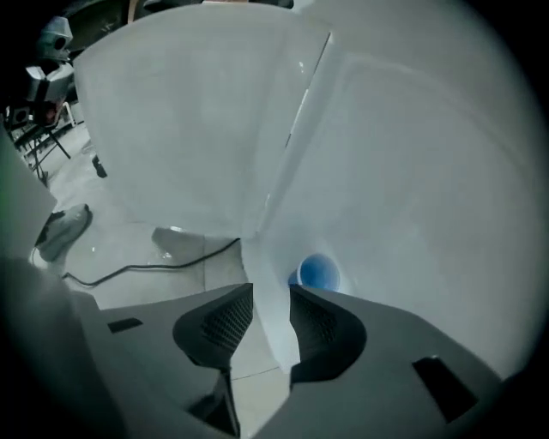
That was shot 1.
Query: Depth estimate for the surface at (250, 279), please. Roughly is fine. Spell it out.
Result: twenty-eight centimetres
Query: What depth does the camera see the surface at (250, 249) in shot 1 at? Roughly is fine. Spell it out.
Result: thirty-one centimetres
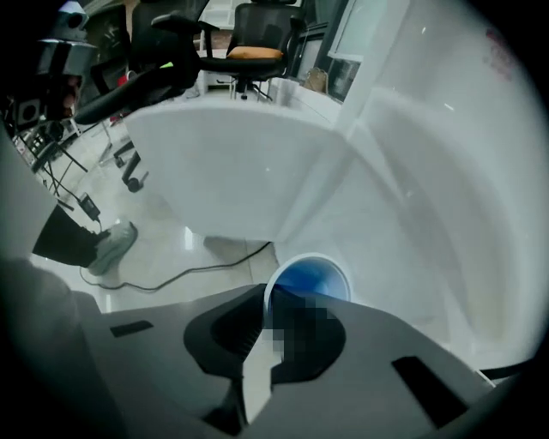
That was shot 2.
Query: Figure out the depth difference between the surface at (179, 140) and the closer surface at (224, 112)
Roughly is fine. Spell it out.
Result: two centimetres
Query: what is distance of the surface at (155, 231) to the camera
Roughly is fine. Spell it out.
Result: thirty-nine centimetres
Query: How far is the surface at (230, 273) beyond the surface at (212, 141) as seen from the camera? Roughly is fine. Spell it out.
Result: twenty-six centimetres
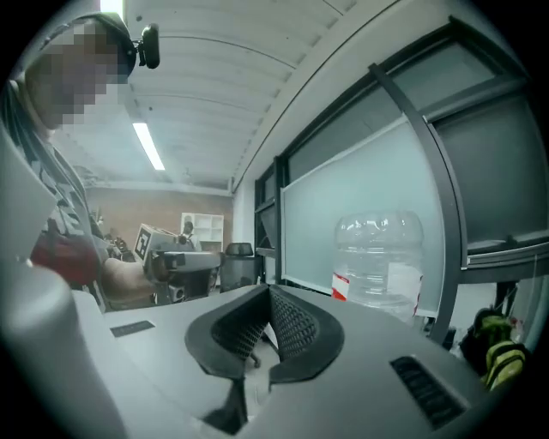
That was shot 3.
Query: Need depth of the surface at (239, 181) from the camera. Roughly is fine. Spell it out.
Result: two hundred seventy-seven centimetres
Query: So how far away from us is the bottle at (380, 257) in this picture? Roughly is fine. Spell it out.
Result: twenty-two centimetres
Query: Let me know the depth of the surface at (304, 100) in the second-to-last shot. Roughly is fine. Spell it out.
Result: sixty-seven centimetres
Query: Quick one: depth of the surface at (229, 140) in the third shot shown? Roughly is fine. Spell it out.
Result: one hundred eighty-one centimetres
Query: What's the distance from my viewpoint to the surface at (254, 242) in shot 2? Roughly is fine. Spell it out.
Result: forty-nine centimetres
